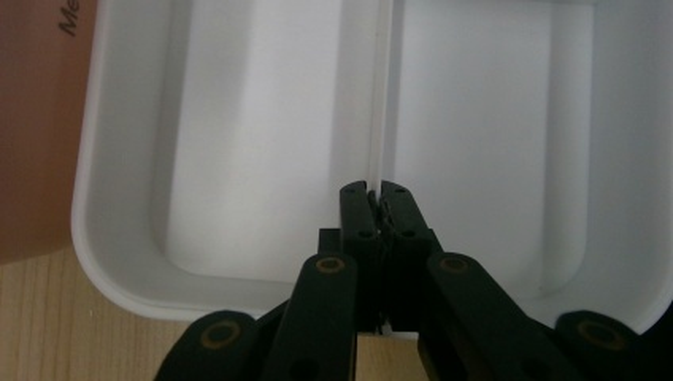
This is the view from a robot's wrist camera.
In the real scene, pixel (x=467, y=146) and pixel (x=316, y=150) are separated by 3 inches, point to point.
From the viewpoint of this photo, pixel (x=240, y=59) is 6 inches away.
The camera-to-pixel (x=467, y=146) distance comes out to 7 inches.
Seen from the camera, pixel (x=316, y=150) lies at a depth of 6 inches.
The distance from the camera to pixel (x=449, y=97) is 7 inches.
